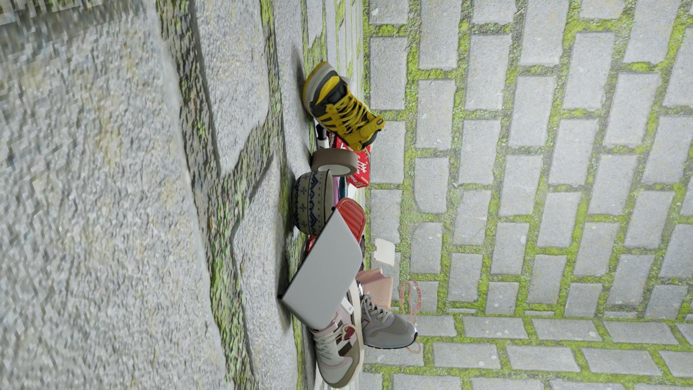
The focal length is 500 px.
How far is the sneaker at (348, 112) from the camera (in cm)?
93.4
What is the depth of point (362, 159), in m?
1.25
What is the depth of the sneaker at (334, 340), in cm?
103.0
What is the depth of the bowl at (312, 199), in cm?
82.8
